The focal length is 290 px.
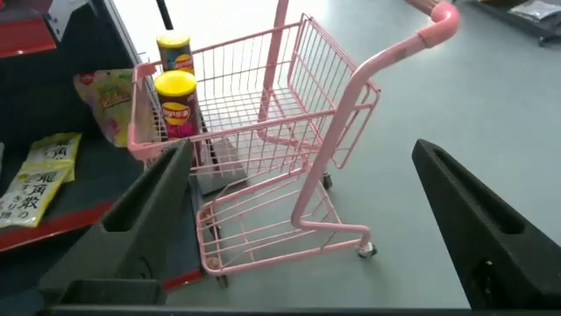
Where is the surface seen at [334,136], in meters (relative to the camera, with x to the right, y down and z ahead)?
(0.103, -0.042, 0.541)

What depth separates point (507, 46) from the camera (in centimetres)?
211.3

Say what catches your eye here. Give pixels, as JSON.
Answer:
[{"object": "pink wire cart", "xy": [351, 88]}]

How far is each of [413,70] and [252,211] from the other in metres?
1.490

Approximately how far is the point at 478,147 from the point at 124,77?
1.655m

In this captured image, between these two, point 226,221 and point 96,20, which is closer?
point 96,20

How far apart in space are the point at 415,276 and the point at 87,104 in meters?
1.236

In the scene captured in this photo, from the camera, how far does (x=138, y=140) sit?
0.531 meters

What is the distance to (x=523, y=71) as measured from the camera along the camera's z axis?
6.362 ft

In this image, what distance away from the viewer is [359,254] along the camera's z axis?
3.678 feet

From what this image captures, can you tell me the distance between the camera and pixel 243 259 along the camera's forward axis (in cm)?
108.0

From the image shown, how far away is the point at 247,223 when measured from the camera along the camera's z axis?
120.4 centimetres

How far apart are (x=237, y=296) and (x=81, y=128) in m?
0.743

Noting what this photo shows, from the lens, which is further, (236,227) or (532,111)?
(532,111)

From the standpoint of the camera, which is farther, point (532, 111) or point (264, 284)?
point (532, 111)

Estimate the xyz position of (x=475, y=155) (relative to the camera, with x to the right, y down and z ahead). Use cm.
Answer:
(101.4, -1.7, 147.8)

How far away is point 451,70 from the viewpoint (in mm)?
1941

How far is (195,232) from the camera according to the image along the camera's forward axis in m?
1.046
